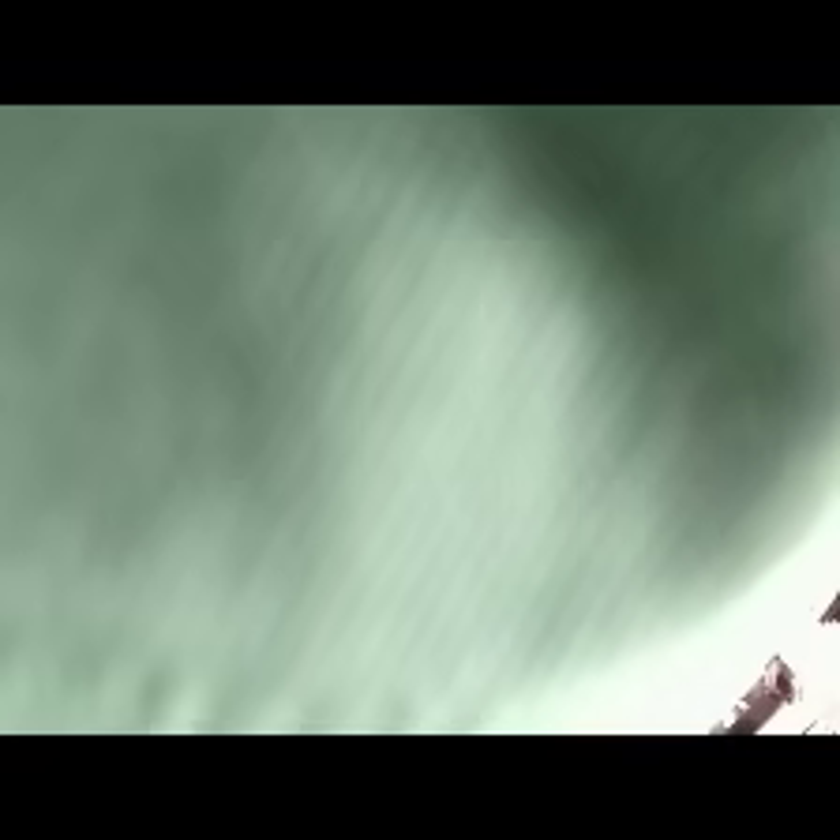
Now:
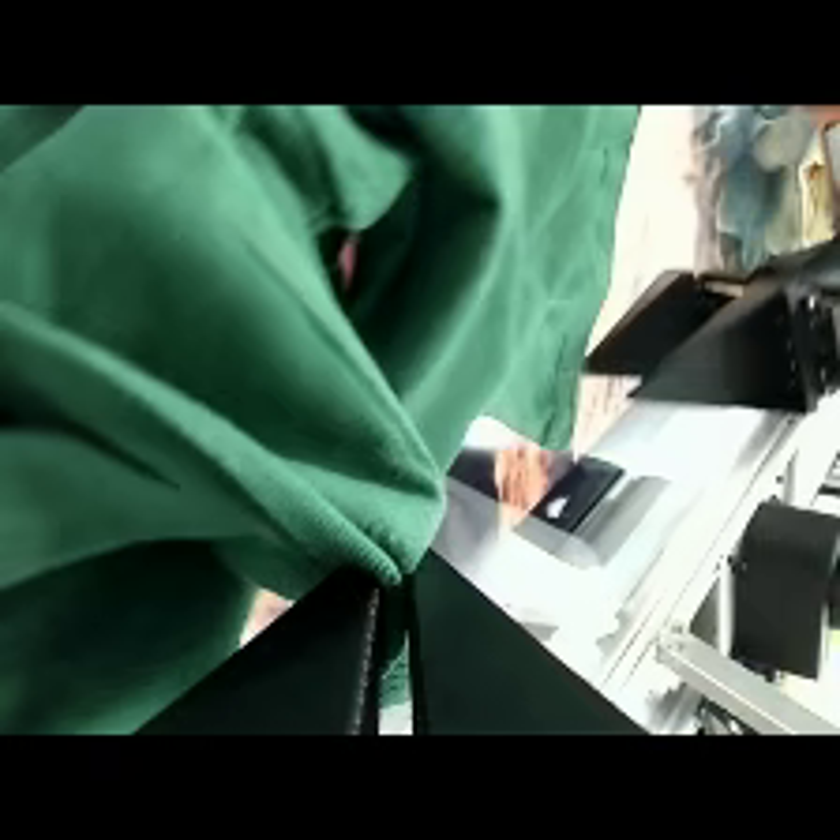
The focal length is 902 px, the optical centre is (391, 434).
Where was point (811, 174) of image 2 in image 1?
out of view
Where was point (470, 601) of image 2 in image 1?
on the gripper
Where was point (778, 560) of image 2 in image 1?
out of view
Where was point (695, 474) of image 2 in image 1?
out of view
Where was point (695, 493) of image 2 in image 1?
out of view
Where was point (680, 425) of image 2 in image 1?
out of view
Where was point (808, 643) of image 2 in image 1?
out of view
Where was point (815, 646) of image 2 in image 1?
out of view
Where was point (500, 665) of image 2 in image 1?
on the gripper
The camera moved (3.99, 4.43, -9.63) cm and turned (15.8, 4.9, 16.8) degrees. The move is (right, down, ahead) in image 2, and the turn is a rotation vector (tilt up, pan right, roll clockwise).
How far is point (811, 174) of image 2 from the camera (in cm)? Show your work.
In image 1: out of view, so can't triangulate
Depth: about 72.2 cm
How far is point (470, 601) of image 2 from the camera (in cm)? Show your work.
In image 1: it moves with the camera, so can't triangulate
Depth: about 13.8 cm
